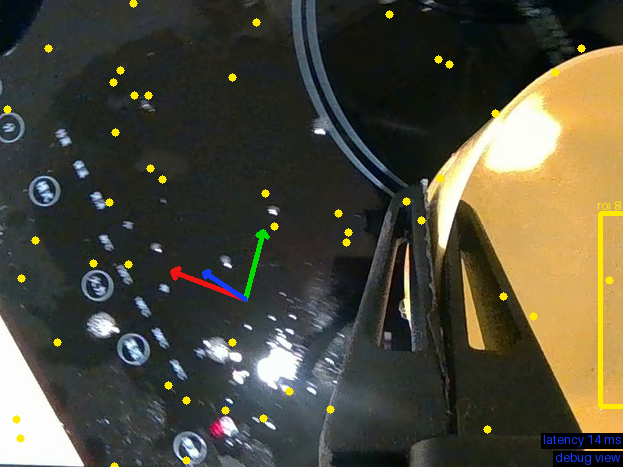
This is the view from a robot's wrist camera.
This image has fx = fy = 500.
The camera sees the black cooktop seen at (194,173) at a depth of 22.0 cm.
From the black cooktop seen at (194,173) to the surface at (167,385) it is 9.2 cm.
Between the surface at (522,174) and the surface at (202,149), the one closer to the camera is the surface at (522,174).
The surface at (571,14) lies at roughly 19.0 cm from the camera.
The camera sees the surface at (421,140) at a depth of 20.3 cm.
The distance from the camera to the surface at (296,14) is 20.9 cm.
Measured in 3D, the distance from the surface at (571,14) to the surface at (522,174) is 8.5 cm.
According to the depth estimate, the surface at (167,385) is 22.4 cm from the camera.
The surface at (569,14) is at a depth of 19.0 cm.
